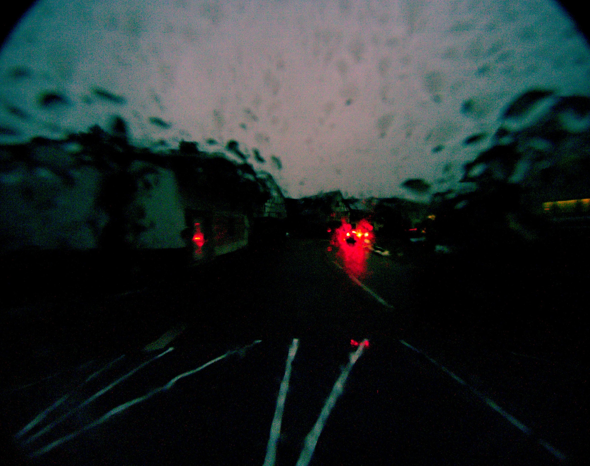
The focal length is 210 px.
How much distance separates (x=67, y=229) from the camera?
22.5ft

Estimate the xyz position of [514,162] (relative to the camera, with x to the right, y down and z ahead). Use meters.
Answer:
(20.73, -6.86, 19.62)

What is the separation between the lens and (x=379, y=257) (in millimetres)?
13024

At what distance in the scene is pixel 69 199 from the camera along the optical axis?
6843 millimetres

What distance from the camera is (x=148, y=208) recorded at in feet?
24.8

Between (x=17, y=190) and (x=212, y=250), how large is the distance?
657 centimetres

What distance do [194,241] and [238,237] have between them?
17.1 feet

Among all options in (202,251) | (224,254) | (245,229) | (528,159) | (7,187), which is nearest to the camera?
(7,187)

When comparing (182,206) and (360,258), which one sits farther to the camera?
(360,258)

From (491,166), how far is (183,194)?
2914 cm

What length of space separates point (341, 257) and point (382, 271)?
15.1 feet

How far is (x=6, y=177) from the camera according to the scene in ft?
20.9

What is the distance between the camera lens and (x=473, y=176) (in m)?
24.0

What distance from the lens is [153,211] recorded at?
7.62m

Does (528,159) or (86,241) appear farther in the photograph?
(528,159)

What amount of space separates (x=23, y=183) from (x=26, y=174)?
297 millimetres

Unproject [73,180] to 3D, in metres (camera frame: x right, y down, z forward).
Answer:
(-7.35, -1.81, 6.84)

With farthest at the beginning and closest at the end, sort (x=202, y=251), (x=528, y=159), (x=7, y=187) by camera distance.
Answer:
1. (x=528, y=159)
2. (x=202, y=251)
3. (x=7, y=187)

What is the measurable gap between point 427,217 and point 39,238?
31.9 metres

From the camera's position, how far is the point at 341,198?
131 ft

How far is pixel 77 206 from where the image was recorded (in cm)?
693

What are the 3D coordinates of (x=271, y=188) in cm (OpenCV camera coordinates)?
(-404, -763, 3408)

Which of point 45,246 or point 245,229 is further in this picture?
point 245,229
